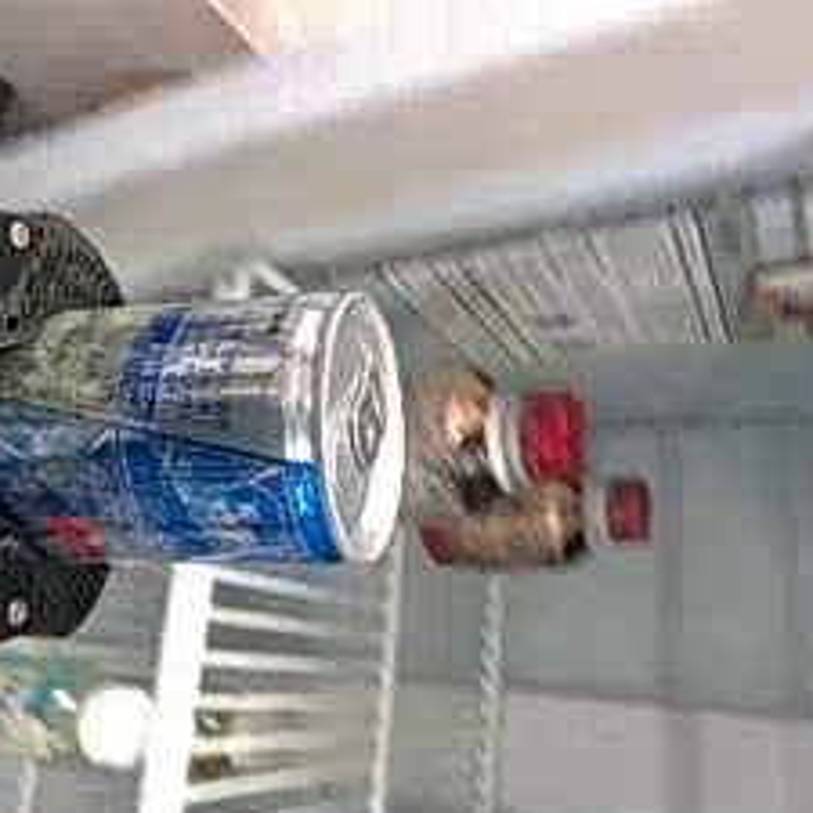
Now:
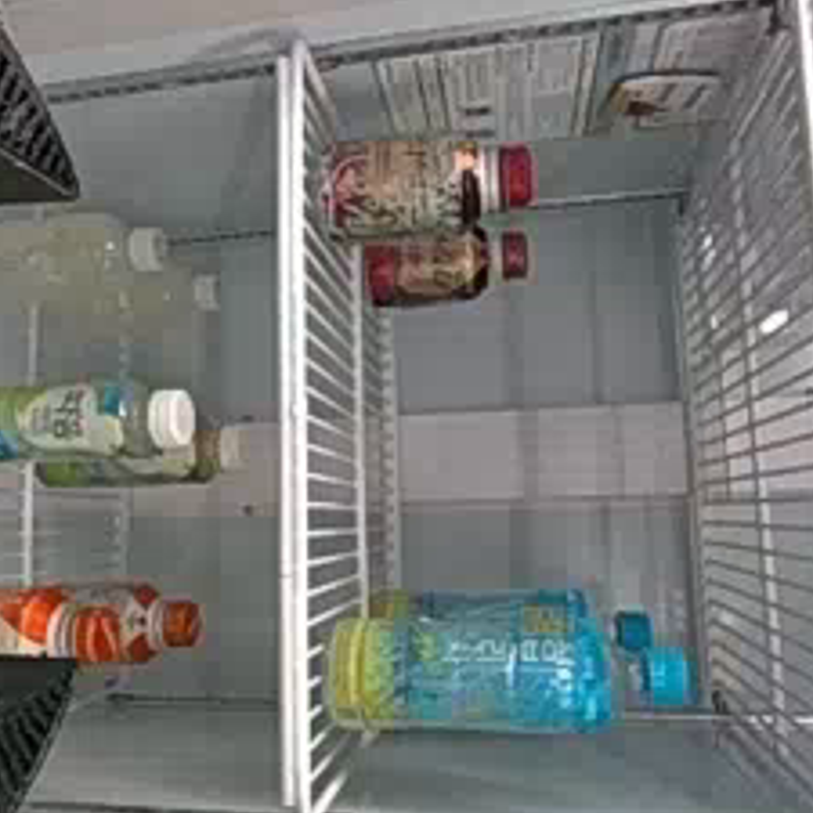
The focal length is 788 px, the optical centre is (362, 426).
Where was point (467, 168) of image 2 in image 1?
[474, 428]
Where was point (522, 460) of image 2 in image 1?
[673, 789]
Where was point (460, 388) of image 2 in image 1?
[592, 664]
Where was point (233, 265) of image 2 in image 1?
hidden
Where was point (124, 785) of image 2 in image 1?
out of view
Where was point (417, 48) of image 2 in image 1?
[422, 254]
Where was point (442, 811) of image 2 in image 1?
out of view
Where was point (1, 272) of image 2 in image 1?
hidden
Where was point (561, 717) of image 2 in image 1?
out of view
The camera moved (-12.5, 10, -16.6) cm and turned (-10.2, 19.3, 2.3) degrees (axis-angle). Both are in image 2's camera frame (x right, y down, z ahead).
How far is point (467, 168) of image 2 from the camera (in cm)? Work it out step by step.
Match in image 1: (474, 428)
Lens distortion: small
Without the rotation = (474, 428) rotated by (10.2, -19.3, -2.3) degrees = (202, 285)
Shift in x = 202 - 467 = -265 px
Pixels from centre = 202 - 362 = -160 px
Depth = (focal length * move right - pixels from centre * move ahead) / shift = (788 * (-12.5) - (-160) * (-16.6)) / (-265) = (-9850 - 2656) / (-265) = -12506 / (-265) = 47.2 cm
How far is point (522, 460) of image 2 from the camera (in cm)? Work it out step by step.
Match in image 1: (673, 789)
Lens distortion: small
Without the rotation = (673, 789) rotated by (10.2, -19.3, -2.3) degrees = (393, 605)
Shift in y = 605 - 460 = 145 px
Pixels from centre = 605 - 426 = 179 px
Depth = (focal length * move down - pixels from centre * move ahead) / shift = (788 * 10 - 179 * (-16.6)) / 145 = (7880 - (-2971.4)) / 145 = 10851.4 / 145 = 74.8 cm
